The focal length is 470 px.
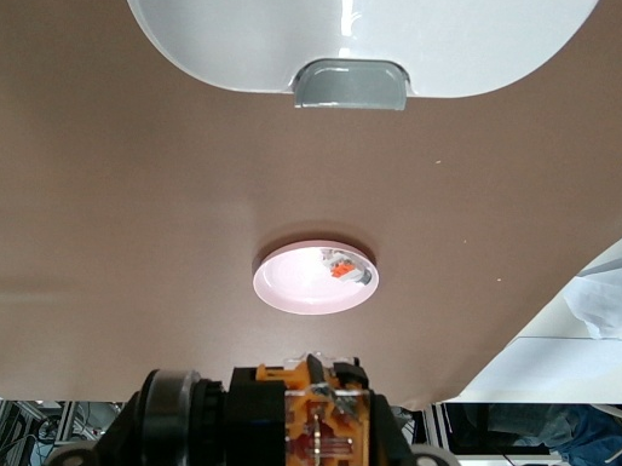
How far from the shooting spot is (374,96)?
272 millimetres

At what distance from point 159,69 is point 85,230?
280 mm

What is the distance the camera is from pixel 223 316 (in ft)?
2.64

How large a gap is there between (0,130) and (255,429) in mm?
490

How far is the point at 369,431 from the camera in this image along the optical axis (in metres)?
0.14

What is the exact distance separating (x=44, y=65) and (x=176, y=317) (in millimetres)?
487

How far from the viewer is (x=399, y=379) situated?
3.507 ft

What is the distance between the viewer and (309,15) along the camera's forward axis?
0.24 m

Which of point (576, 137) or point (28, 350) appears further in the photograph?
point (28, 350)

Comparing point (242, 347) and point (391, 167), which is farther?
point (242, 347)

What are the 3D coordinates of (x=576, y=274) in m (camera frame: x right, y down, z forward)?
(0.407, 0.064, 0.732)

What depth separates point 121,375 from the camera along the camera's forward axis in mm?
1012

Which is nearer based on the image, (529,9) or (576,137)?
(529,9)

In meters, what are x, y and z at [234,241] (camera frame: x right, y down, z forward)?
(-0.105, 0.012, 0.636)

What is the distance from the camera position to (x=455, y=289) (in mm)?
757

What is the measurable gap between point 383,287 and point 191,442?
0.64 metres

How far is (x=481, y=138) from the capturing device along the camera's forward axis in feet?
1.67

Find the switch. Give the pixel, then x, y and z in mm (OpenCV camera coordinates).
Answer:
[303, 437], at (-2, 56, 126)
